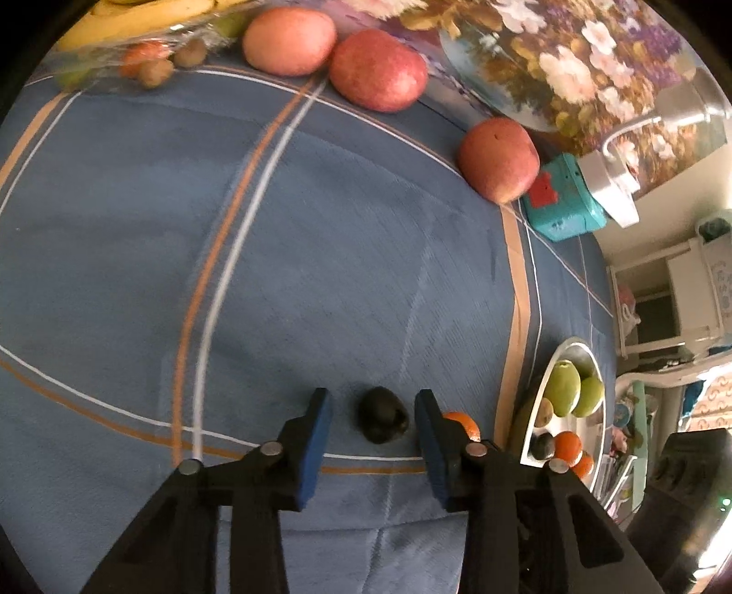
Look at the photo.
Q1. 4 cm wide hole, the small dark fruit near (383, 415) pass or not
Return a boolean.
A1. true

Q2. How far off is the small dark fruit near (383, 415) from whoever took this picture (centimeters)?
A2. 11.9

